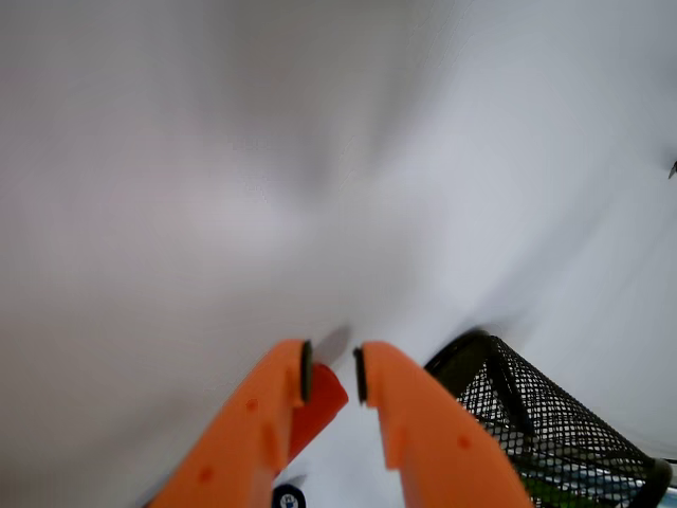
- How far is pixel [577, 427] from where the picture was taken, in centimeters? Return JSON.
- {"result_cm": 16.6}
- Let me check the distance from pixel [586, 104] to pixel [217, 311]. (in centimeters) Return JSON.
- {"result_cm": 15.5}
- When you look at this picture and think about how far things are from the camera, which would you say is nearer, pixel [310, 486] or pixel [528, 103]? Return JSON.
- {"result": "pixel [528, 103]"}
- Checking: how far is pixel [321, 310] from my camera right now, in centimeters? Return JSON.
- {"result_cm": 10.8}
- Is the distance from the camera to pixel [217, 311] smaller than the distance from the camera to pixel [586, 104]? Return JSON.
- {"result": true}
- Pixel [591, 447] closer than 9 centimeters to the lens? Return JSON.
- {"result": false}
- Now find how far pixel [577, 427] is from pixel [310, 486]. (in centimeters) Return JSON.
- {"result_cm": 13.3}
